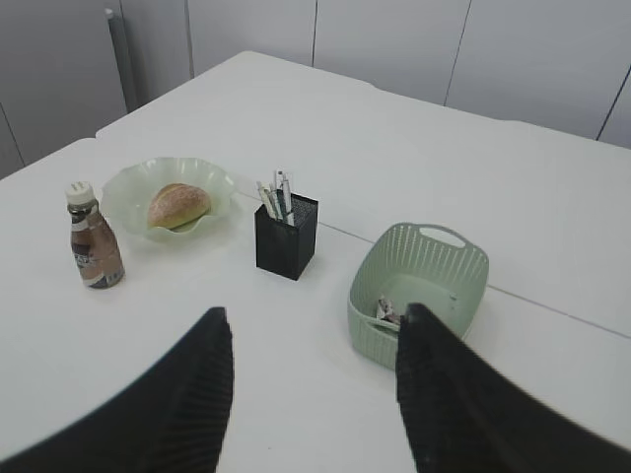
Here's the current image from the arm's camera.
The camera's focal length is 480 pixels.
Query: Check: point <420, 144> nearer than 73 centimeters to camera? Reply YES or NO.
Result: NO
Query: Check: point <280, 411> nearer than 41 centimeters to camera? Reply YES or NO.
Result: NO
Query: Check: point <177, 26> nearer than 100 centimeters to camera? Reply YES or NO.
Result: NO
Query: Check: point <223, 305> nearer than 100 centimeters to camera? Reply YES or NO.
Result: YES
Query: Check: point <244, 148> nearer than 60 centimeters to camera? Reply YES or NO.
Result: NO
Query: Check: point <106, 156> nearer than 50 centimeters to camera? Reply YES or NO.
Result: NO
